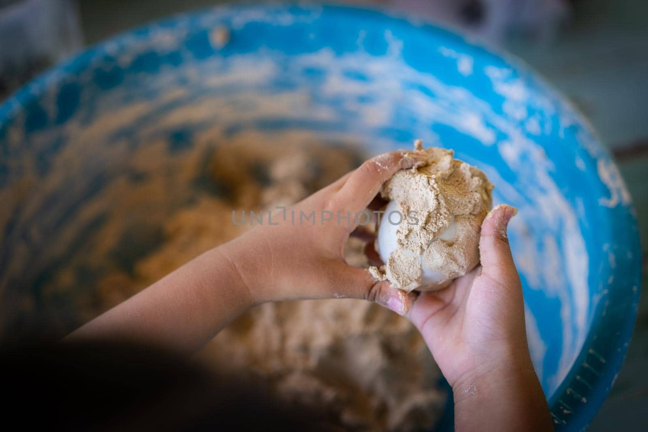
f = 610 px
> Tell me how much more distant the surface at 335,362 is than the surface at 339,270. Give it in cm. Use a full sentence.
The camera's distance to the surface at 335,362 is greater than its distance to the surface at 339,270 by 9.6 centimeters.
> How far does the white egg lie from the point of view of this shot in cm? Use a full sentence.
The distance between the lens and the white egg is 32.1 centimeters.
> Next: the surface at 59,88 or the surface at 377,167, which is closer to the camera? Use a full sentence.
Weighing the surface at 59,88 against the surface at 377,167 for camera distance, the nearer is the surface at 377,167.
